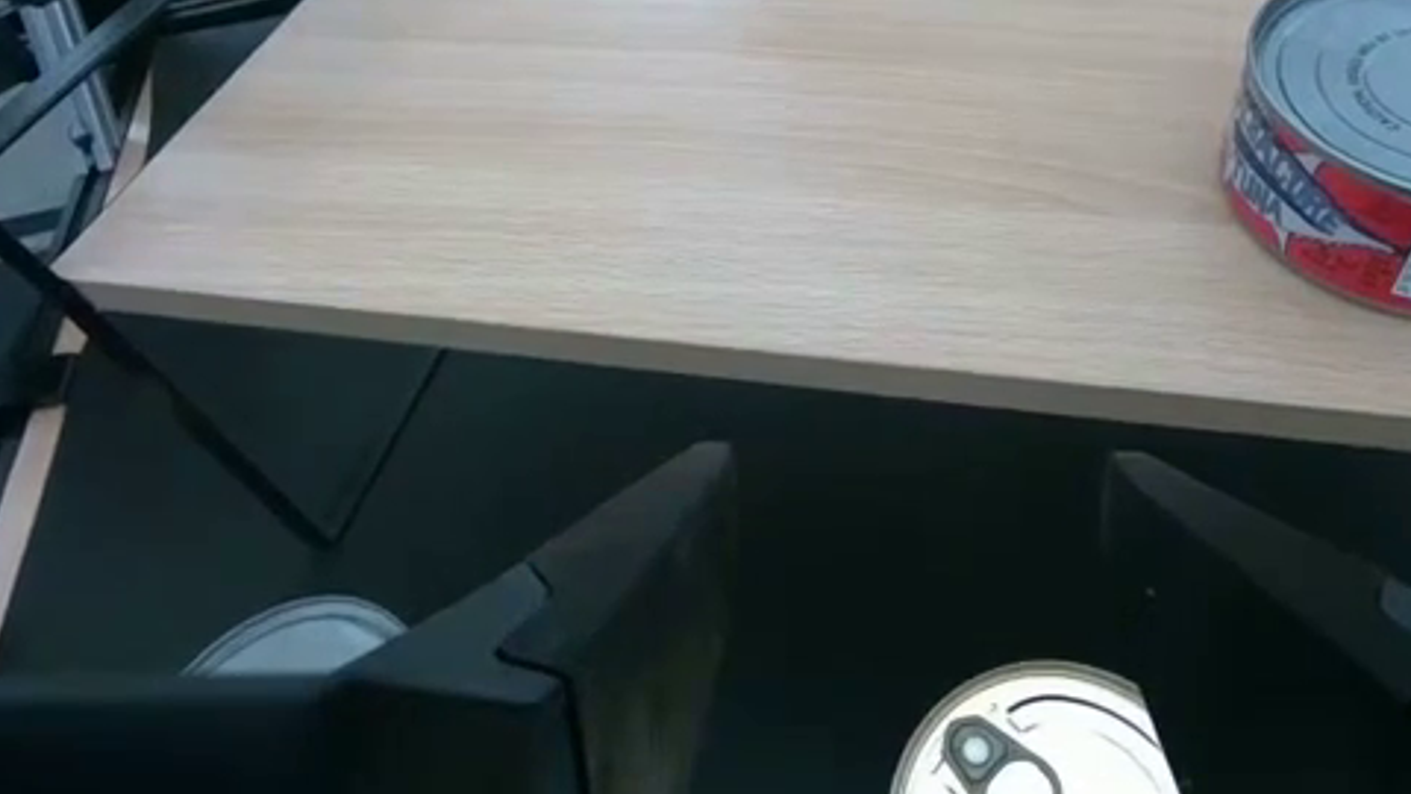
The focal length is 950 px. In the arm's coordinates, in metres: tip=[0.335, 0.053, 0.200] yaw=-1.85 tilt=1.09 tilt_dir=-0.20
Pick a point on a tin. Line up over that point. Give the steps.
Tin: at (1045, 766)
Where the gripper would land: (955, 678)
Gap right in the image ≈ 0.018 m
Gap up in the image ≈ 0.017 m, ignoring height (the point only appears below the landing spot because of the viewpoint)
Image right, in the arm's axes = (cos(yaw), sin(yaw)) = (cos(-1.85), sin(-1.85)) = (-0.276, -0.961)
Image up, in the arm's axes = (-sin(yaw), cos(yaw)) = (0.961, -0.276)
Move = gap right × image right + gap up × image up = 0.018 × (-0.276, -0.961) + 0.017 × (0.961, -0.276) = (0.011, -0.022) m
Goal = tip + move = (0.335, 0.053) + (0.011, -0.022) = (0.346, 0.031) m
Distance to move = √(0.011² + (-0.022)²) = 0.025 m
Lined up before the move (within 0.02 m)? 0.025 ≥ 0.02, so no
